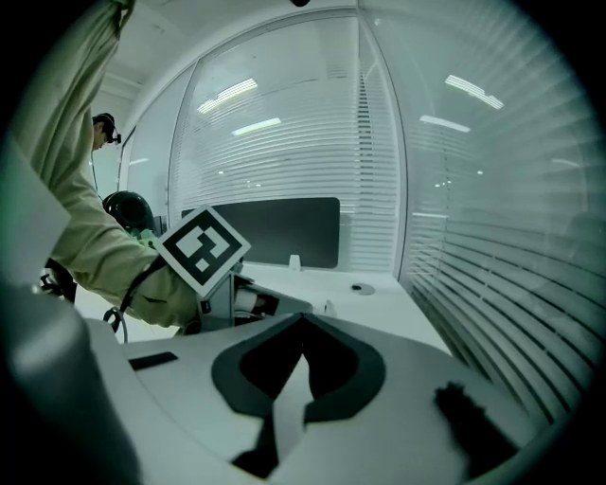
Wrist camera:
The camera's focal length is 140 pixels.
Prompt: Taking the surface at <198, 302> as the closer one, how much farther is the surface at <362, 313>, in inches? Digits only.
Response: 7.0

Prompt: Taking the surface at <426, 299> as the closer one, how much farther is the surface at <284, 258>, in inches? Digits only.
Response: 8.4

Prompt: Taking the surface at <340, 282> as the closer one, how much farther is the surface at <201, 133>, in inches? Digits only.
Response: 6.7

